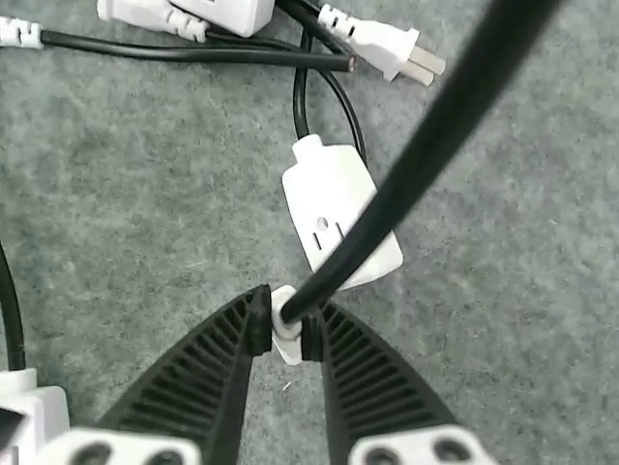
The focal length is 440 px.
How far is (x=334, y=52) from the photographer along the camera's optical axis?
17.8cm

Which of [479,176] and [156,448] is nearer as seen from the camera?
[156,448]

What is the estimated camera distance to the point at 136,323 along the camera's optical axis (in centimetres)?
17.2

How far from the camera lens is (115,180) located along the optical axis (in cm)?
17.2

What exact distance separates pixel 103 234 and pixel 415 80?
14.5 cm

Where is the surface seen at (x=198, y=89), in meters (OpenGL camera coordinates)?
(-0.043, 0.056, -0.178)

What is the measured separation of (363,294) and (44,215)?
12.9 cm

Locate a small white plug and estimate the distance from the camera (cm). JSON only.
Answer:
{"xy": [288, 343], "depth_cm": 13.0}

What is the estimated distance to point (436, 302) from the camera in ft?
0.60

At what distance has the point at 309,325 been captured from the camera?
12.0 centimetres

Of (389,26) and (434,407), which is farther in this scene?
(389,26)

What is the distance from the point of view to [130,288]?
0.568 feet

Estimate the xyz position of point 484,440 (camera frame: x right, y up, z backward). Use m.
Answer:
(0.073, -0.086, -0.179)

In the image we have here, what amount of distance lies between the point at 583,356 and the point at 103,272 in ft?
0.66

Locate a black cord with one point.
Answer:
(435, 127)

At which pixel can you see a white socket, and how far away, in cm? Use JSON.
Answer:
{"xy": [338, 218], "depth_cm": 15.5}

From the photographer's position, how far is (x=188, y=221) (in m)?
0.17

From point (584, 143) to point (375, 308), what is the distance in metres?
0.12

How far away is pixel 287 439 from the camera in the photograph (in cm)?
17.2
